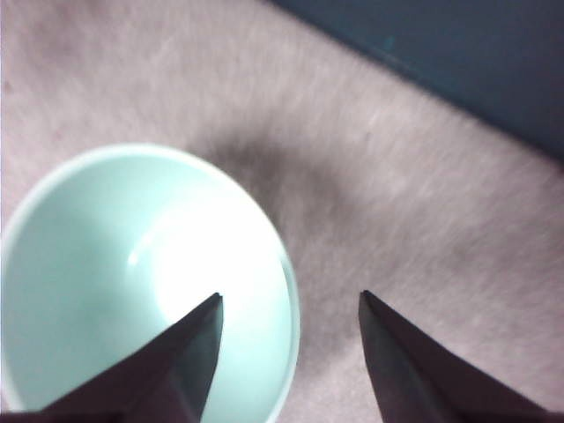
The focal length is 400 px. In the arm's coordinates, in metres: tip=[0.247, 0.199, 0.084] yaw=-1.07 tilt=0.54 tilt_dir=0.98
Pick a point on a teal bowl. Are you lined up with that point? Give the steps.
Teal bowl: pixel (136, 231)
Going straight down, the gripper lands at: (325, 288)
Gap right in the image: about -0.089 m
Gap up in the image: about 0.026 m
Image right, in the arm's axes = (cos(yaw), sin(yaw)) = (cos(-1.07), sin(-1.07)) = (0.480, -0.877)
Image up, in the arm's axes = (-sin(yaw), cos(yaw)) = (0.877, 0.480)
Move = gap right * image right + gap up * image up = -0.089 * (0.480, -0.877) + 0.026 * (0.877, 0.480) = (-0.020, 0.091) m
Target = tip + move = (0.247, 0.199) + (-0.020, 0.091) = (0.227, 0.290) m
Distance to move = sqrt((-0.020)^2 + 0.091^2) = 0.093 m
Lined up (within 0.02 m)? 0.093 >= 0.02, so no
